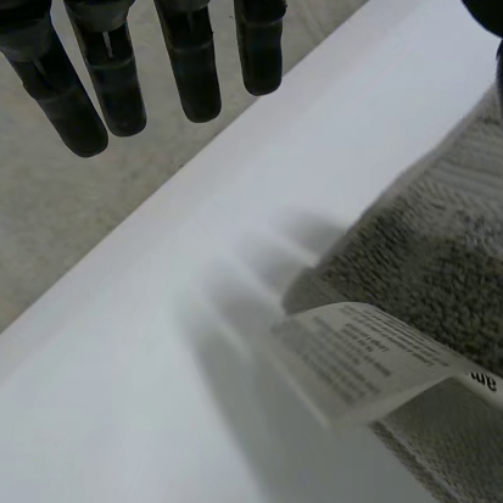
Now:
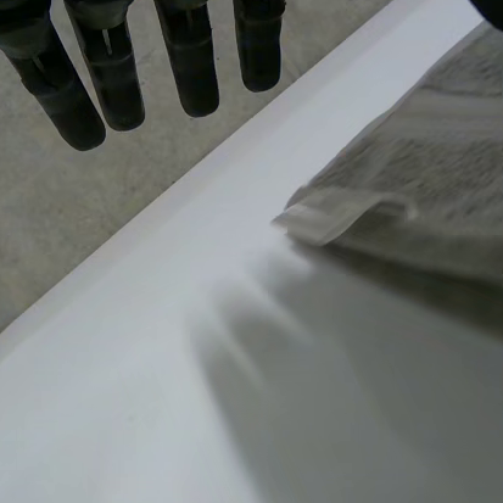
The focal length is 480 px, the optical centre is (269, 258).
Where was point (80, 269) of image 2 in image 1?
[76, 273]
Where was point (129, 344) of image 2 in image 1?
[173, 399]
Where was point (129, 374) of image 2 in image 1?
[186, 458]
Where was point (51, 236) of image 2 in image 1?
[39, 235]
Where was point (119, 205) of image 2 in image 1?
[119, 195]
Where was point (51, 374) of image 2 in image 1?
[57, 429]
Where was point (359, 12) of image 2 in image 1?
out of view
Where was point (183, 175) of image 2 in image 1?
[192, 158]
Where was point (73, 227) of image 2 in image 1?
[64, 222]
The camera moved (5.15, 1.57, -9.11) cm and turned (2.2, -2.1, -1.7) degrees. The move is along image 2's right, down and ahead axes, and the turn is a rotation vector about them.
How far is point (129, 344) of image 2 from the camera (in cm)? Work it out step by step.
Same point in image 1: (173, 399)
Lens distortion: small
Without the rotation = (173, 399) rotated by (-2.2, 2.1, 1.7) degrees = (186, 416)
Disparity in y = 416 - 344 = 72 px
Pixels from centre = 416 - 258 = 158 px
Depth = (focal length × move down - pixels from centre × move ahead) / disparity = (480 × 1.57 - 158 × (-9.11)) / 72 = (753.6 - (-1439.38)) / 72 = 2192.98 / 72 = 30.5 cm
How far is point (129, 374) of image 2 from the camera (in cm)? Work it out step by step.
Same point in image 1: (186, 458)
Lens distortion: small
Without the rotation = (186, 458) rotated by (-2.2, 2.1, 1.7) degrees = (197, 476)
Disparity in y = 476 - 374 = 102 px
Pixels from centre = 476 - 258 = 218 px
Depth = (focal length × move down - pixels from centre × move ahead) / disparity = (480 × 1.57 - 218 × (-9.11)) / 102 = (753.6 - (-1985.98)) / 102 = 2739.58 / 102 = 26.9 cm
